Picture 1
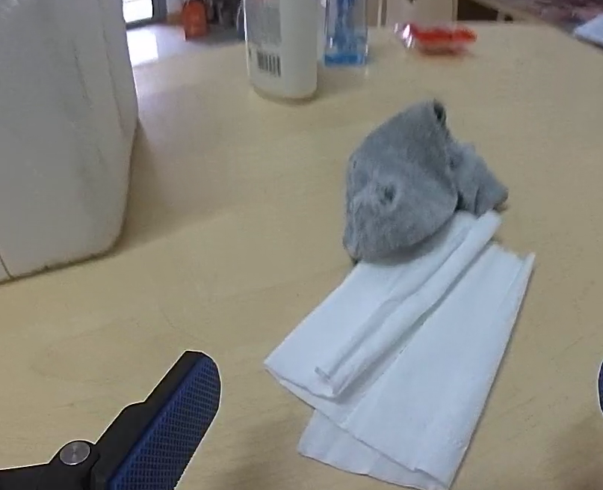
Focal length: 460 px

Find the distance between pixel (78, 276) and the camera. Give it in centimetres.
Approx. 21.5 cm.
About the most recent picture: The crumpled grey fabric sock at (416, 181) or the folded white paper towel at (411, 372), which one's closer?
The folded white paper towel.
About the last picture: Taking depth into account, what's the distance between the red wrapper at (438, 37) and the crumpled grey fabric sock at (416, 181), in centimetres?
Approx. 26.6 cm.
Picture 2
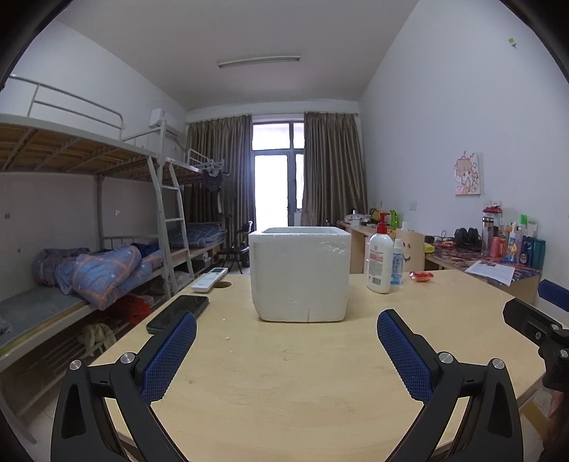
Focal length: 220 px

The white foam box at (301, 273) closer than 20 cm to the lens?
No.
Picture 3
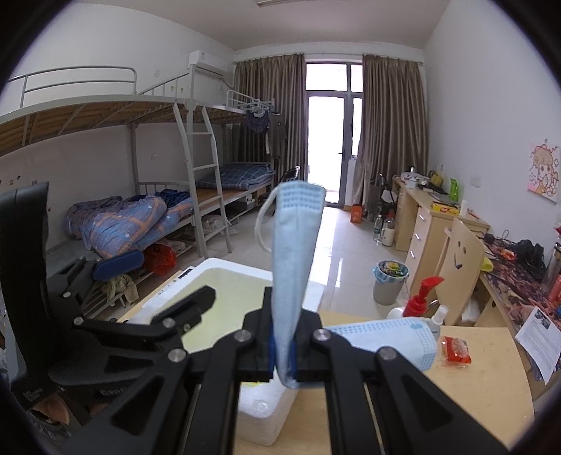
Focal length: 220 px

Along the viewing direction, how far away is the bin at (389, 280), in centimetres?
Approx. 133.3 cm.
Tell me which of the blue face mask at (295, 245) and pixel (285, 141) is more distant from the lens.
Pixel (285, 141).
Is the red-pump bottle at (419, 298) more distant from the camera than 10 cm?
Yes.
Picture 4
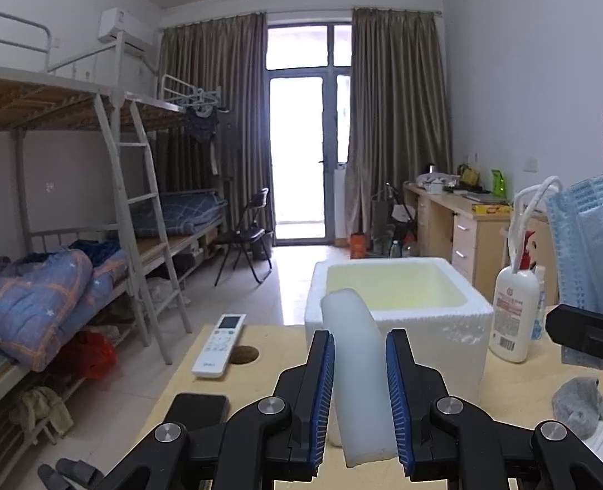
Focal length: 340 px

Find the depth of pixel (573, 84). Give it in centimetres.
Approx. 123.9 cm.
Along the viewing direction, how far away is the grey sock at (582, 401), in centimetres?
Approx. 27.6 cm.
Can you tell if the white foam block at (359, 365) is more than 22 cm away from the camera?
No.
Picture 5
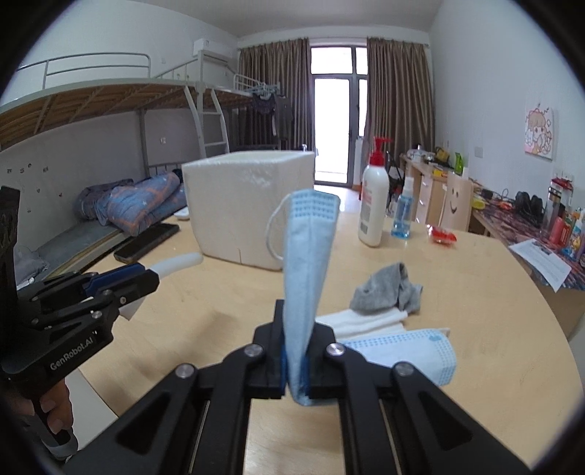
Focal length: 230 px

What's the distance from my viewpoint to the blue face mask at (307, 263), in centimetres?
Approx. 8.6 cm.
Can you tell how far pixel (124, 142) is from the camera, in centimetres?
Approx. 172.8 cm.
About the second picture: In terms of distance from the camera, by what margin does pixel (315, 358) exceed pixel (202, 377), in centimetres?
Approx. 4.9 cm.
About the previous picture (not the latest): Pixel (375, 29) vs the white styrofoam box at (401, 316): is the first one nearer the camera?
No.
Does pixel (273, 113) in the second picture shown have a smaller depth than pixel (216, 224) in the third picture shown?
No.
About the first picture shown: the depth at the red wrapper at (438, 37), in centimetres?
Approx. 39.7 cm.
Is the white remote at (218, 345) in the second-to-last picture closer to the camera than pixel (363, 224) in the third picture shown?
Yes.
